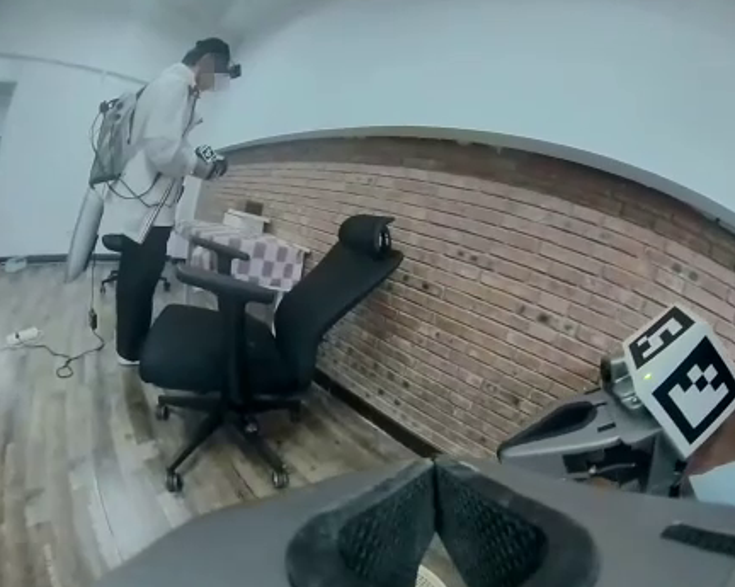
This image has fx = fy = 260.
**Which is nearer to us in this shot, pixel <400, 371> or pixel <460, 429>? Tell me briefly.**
Pixel <460, 429> is closer to the camera.

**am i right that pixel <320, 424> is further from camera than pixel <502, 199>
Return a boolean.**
true

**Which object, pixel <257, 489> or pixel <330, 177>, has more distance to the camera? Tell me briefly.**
The farther one is pixel <330, 177>.

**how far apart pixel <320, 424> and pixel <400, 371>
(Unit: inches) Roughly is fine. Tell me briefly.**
Around 19 inches.

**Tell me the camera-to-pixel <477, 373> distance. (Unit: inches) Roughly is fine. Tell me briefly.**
Around 37 inches.

